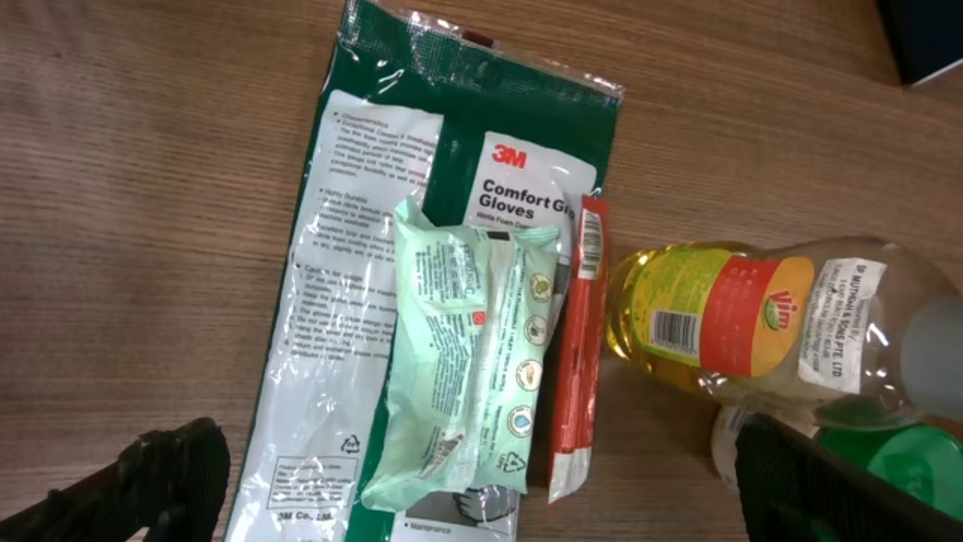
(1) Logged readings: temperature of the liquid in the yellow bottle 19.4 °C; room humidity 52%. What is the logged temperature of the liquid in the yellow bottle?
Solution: 19.4 °C
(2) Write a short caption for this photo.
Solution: A robot gripper hovers over packets and bottles on a brown wooden table.
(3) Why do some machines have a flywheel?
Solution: A flywheel stores rotational energy and helps keep the machine's speed steady.
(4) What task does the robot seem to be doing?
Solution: Picking up items from a table
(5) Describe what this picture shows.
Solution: On a wood-grain surface there are a green and white pack of 3M gloves, a pale green packet, a narrow red packet and some bottles, with dark gripper fingers at the lower edges.
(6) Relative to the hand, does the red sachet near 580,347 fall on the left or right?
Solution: right
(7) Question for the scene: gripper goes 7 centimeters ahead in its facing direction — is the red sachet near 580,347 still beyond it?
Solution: yes
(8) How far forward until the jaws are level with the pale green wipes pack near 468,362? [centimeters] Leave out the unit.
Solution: 8.6
